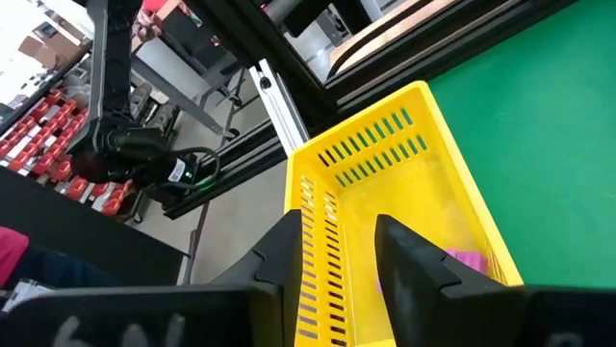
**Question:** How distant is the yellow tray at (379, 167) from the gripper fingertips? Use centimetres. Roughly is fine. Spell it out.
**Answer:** Fourteen centimetres.

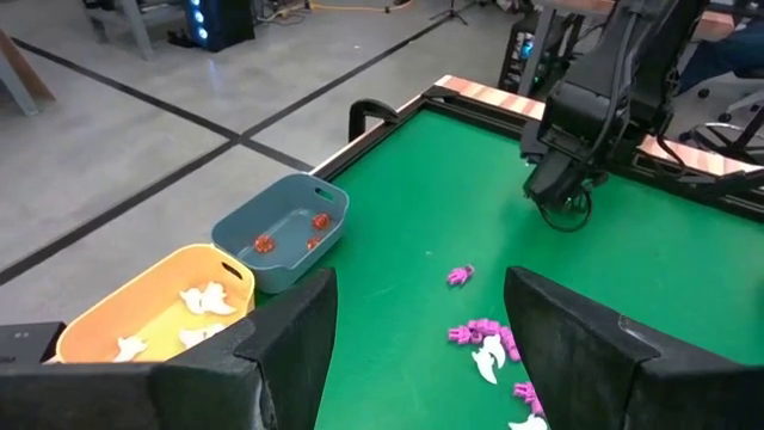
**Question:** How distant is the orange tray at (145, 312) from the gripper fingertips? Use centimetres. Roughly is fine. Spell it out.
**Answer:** Thirty-seven centimetres.

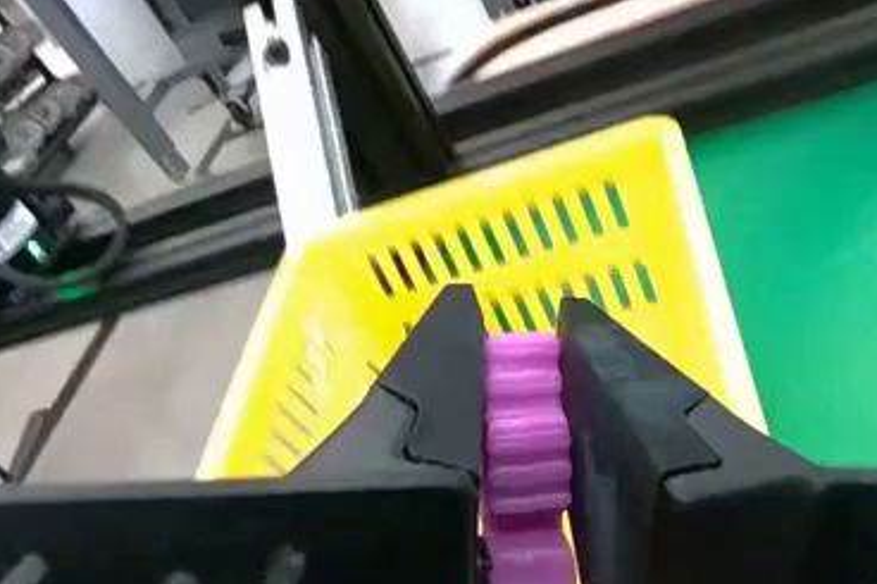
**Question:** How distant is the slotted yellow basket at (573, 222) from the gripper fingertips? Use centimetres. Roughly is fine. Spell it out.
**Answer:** Nine centimetres.

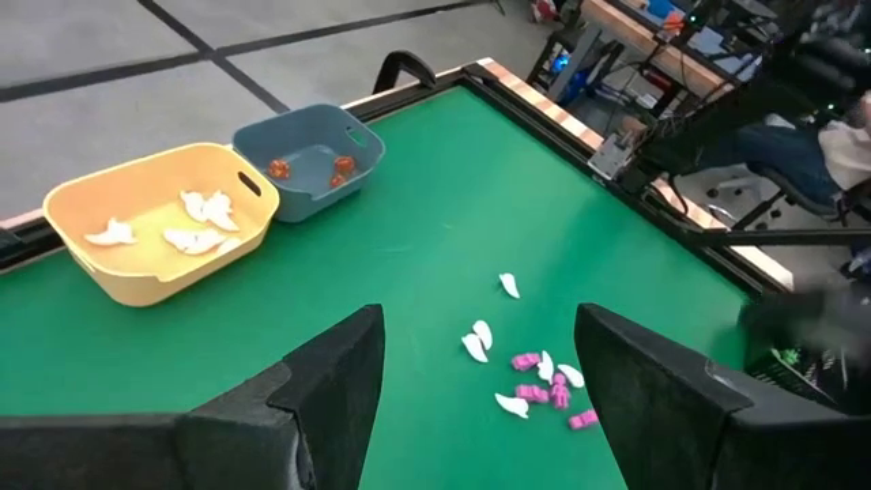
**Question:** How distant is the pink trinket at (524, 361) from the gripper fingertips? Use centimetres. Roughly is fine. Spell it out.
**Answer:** Thirty-seven centimetres.

